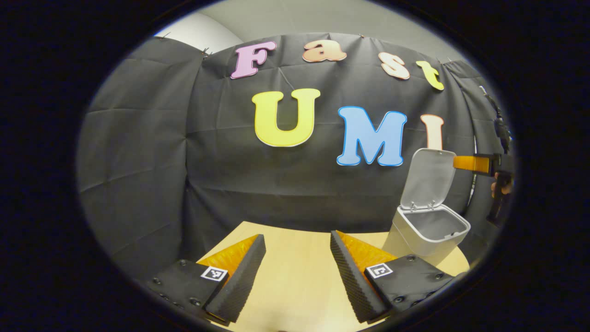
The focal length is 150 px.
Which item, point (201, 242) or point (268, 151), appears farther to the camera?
point (201, 242)

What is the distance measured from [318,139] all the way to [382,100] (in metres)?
0.45

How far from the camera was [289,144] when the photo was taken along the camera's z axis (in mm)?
743

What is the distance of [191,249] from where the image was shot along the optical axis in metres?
0.75

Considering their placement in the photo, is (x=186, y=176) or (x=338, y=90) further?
(x=186, y=176)

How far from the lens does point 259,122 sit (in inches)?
29.42

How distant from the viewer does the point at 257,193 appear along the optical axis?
2.712 feet

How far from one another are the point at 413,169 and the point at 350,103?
516mm

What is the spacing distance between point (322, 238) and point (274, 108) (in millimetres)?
802

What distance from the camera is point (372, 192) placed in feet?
2.36

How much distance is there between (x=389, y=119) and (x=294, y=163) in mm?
595

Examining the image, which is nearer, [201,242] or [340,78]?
[340,78]

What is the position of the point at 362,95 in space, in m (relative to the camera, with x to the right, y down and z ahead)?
(0.361, -0.444, 0.639)

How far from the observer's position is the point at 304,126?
0.71 meters

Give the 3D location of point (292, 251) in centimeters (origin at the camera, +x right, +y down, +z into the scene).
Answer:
(-1.1, 41.7, 56.2)

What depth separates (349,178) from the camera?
0.73m

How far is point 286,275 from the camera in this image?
1.362ft
